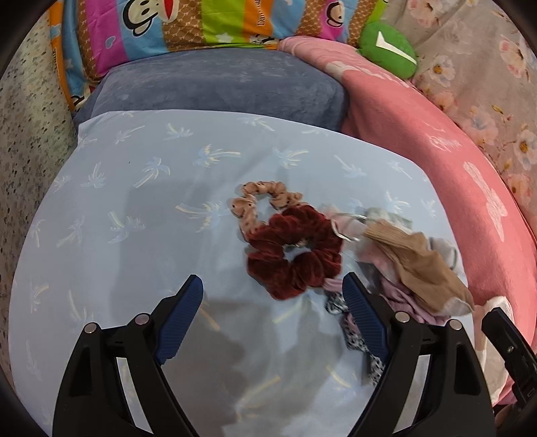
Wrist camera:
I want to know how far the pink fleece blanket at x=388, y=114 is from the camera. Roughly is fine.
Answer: Approximately 42 cm.
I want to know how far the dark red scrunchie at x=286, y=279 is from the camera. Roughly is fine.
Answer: Approximately 16 cm.
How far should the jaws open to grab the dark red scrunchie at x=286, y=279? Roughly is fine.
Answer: That'd be about 8 cm.
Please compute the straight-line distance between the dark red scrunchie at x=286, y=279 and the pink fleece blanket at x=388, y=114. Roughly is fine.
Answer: The distance is about 50 cm.
